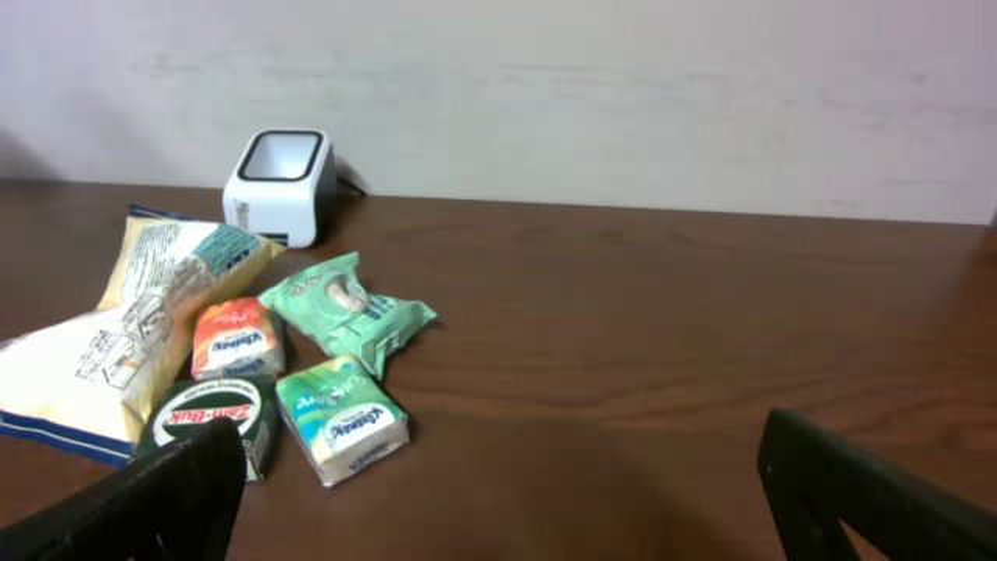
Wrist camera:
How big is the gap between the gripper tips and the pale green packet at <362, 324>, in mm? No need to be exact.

259 millimetres

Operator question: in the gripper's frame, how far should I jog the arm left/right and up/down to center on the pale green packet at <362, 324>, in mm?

left 90 millimetres and down 97 millimetres

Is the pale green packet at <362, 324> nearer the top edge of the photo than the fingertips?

yes

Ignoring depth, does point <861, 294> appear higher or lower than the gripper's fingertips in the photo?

higher

